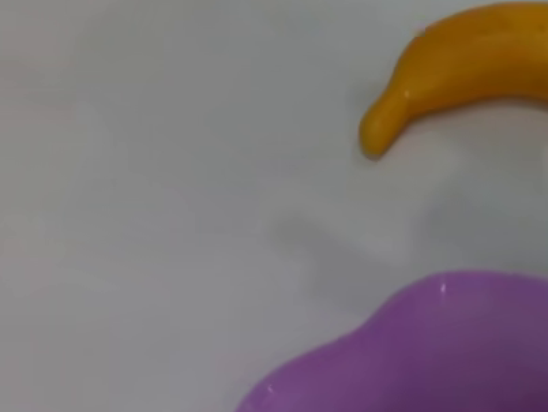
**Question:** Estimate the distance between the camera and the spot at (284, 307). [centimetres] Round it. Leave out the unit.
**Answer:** 32

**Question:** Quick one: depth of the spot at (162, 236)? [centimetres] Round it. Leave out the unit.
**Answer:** 34

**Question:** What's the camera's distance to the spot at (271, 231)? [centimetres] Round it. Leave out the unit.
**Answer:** 33

